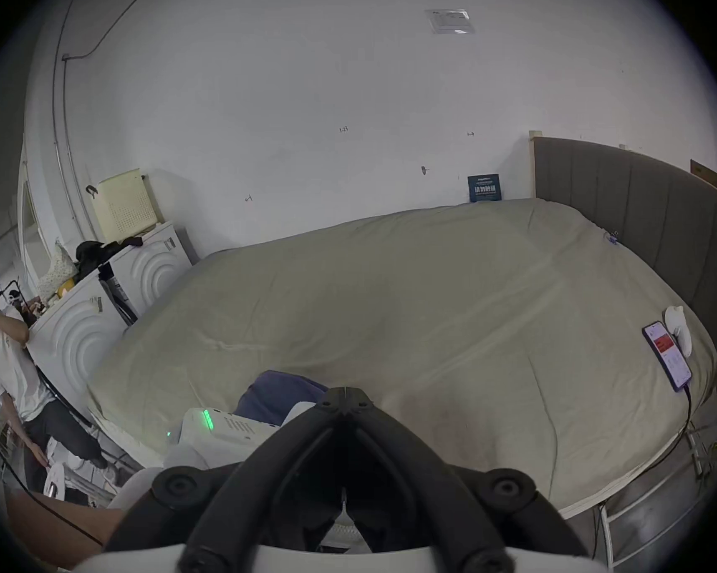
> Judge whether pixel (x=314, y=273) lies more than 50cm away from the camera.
Yes.
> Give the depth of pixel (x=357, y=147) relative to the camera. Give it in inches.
40.7in, roughly.
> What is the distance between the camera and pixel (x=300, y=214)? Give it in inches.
Around 49.5in.
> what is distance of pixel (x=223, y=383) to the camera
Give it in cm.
Roughly 41.5cm.
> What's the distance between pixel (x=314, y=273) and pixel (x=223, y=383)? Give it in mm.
My estimate is 433mm.
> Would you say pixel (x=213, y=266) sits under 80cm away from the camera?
No.
